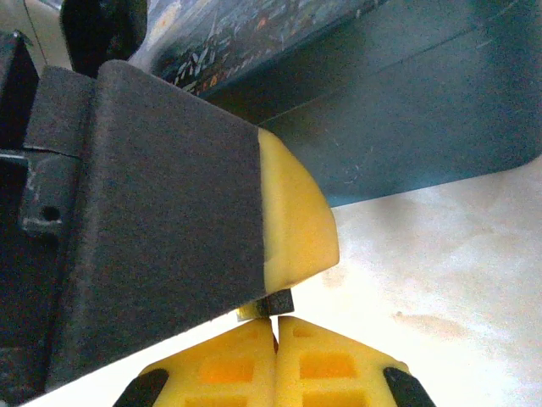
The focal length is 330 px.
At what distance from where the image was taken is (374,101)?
8.1 centimetres

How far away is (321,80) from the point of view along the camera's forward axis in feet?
0.261

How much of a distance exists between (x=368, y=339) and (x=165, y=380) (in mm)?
71

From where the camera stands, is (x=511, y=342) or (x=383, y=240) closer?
(x=511, y=342)

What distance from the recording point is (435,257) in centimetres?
10.5

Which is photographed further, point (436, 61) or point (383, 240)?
point (383, 240)

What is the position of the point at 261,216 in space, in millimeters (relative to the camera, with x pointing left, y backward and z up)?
(2, -76, -2)

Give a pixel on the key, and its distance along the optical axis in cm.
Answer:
(247,313), 8.9 cm

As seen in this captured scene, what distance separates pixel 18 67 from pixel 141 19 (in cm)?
8.2

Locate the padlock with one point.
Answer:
(283, 306)

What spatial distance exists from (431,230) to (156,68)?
0.112m

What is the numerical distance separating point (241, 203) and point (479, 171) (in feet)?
0.255

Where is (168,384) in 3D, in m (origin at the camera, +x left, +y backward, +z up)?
(0.018, -0.059, -0.032)

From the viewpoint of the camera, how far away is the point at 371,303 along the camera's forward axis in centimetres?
11.2

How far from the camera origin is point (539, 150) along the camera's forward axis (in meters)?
0.094

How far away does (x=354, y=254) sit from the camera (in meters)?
0.123

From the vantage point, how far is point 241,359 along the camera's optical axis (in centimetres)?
7.0

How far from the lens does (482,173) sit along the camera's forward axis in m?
0.103

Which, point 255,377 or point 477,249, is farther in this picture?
point 477,249
